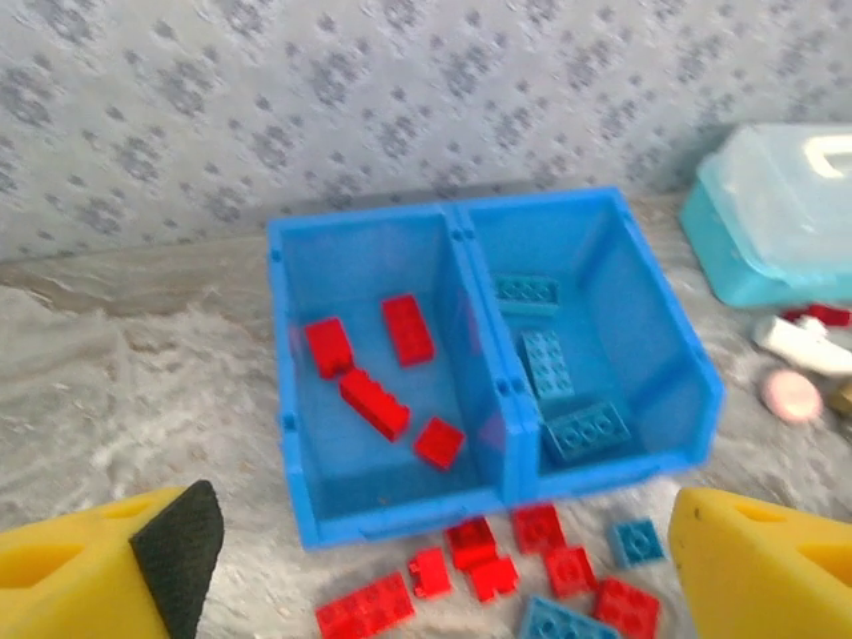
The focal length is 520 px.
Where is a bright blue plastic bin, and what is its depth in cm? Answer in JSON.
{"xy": [631, 346], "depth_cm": 45.5}
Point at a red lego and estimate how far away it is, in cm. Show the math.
Pixel: (404, 318)
Edges: (397, 297), (419, 362)
Apparent size = sqrt((419 - 397)^2 + (362 - 297)^2) = 69 px
Physical size: about 6.6 cm
Distance from the camera = focal length * physical size / apparent size = 520 * 6.6 / 69 = 49.7 cm
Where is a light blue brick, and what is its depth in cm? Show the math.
Pixel: (634, 542)
Edges: (611, 550), (657, 535)
Apparent size = sqrt((657 - 611)^2 + (550 - 535)^2) = 48 px
Physical size: about 3.7 cm
Distance from the camera = focal length * physical size / apparent size = 520 * 3.7 / 48 = 40.1 cm
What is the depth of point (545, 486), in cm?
37.6
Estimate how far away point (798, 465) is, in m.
0.461
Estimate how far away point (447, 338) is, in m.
0.473
